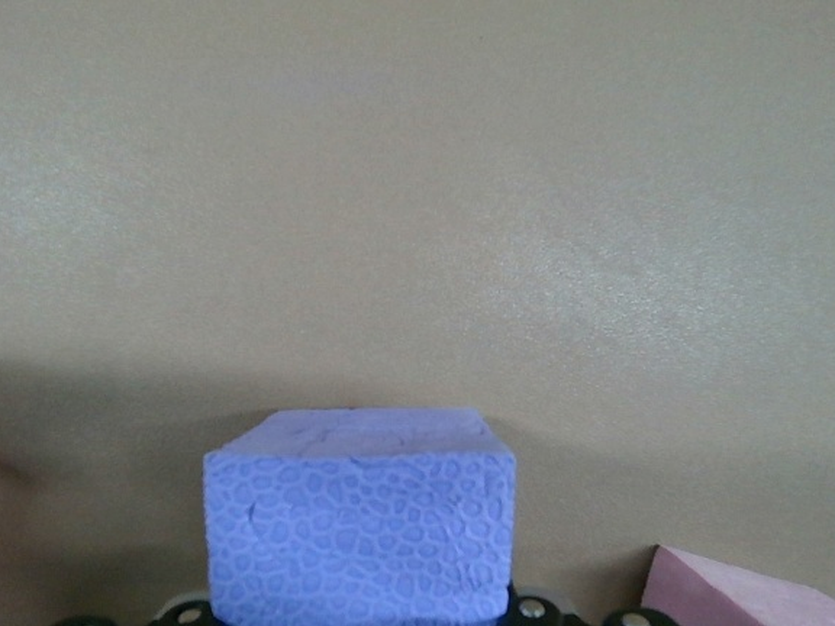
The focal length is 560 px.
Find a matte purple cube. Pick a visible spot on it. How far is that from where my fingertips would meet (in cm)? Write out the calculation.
Where the fingertips would meet: at (375, 554), depth: about 16.4 cm
Matte purple cube: at (366, 515), depth: about 10.7 cm
Forward = object depth - fingertip depth = 10.7 - 16.4 = -5.7 cm
Right of the fingertips: about 0.2 cm
Down from the fingertips: about -2.8 cm
Total distance = sqrt(forward^2 + right^2 + down^2) = sqrt((-5.7)^2 + 0.2^2 + (-2.8)^2) = 6.4 cm
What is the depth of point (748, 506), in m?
0.187
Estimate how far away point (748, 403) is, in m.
0.187
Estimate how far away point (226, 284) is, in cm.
17.9
